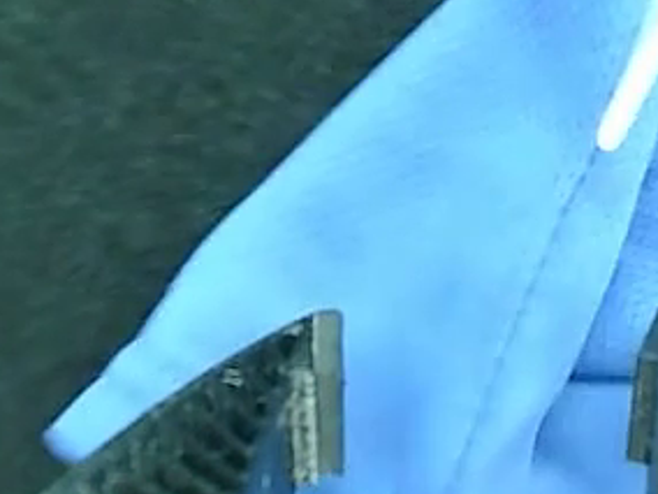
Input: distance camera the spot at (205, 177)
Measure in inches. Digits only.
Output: 6.3
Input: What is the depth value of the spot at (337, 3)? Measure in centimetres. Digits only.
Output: 14.6
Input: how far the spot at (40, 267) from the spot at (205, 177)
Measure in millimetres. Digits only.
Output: 32
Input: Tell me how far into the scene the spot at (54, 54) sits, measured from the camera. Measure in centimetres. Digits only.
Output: 15.7
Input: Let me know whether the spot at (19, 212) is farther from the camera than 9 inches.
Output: no
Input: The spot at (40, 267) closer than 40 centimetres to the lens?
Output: yes
